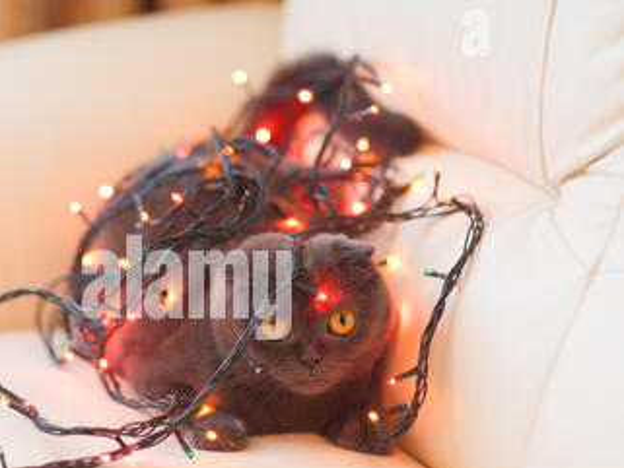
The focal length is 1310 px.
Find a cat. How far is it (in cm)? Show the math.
Location: (329, 261)
Opposite edges: (240, 447), (317, 59)
Span in pixels = √((317 - 240)² + (447 - 59)²) = 396 px
Actual span ≈ 32.5 cm
Depth = focal length · actual span / span in pixels = 1310 · 32.5 / 396 = 107.5 cm
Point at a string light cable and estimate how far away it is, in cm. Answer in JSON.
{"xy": [207, 216], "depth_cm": 111.1}
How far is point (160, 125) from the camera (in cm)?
136.0
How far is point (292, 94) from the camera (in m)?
1.26
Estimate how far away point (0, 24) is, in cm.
164.0
